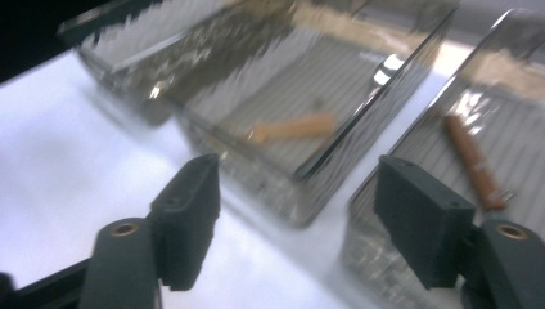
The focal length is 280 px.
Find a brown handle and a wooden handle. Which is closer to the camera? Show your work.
Brown handle: at (489, 192), depth ≈ 21.3 cm
Wooden handle: at (316, 125), depth ≈ 27.2 cm
Comparison: 21.3 < 27.2
Closer to the camera: brown handle
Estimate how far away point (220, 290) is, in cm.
20.6
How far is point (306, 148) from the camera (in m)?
0.276
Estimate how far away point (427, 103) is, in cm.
29.9
